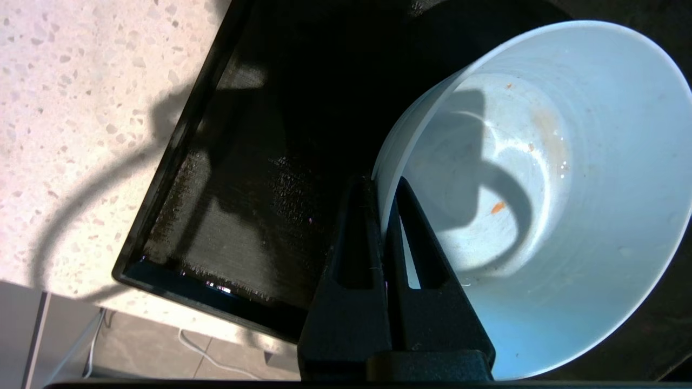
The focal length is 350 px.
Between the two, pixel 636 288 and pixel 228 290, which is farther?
pixel 228 290

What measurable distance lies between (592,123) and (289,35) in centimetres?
13.0

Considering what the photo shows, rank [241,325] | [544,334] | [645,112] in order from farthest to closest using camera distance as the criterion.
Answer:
1. [241,325]
2. [544,334]
3. [645,112]

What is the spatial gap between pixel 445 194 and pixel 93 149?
0.161 m

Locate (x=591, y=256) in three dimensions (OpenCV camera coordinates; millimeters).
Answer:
(111, 25, 157)

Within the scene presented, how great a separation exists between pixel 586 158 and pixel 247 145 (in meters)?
0.150

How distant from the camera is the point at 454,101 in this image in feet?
0.490

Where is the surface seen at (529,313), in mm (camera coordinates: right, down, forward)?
(85, 53, 162)

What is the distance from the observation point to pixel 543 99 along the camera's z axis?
0.481 ft

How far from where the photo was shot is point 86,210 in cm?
16.8

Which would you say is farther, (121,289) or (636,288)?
(121,289)

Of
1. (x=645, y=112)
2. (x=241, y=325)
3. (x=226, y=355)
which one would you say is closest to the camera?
(x=645, y=112)

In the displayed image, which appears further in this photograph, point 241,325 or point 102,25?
point 241,325

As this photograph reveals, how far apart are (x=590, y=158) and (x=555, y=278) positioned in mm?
58

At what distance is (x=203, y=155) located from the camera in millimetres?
156

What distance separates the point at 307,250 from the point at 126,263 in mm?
84

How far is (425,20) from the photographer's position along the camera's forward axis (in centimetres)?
14.4

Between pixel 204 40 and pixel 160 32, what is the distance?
0.017 meters

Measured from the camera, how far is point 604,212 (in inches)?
6.05

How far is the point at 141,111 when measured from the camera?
14.9 centimetres

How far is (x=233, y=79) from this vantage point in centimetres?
14.5

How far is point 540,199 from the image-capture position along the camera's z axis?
170mm

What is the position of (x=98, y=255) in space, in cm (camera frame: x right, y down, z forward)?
(-12.7, 2.9, 17.9)
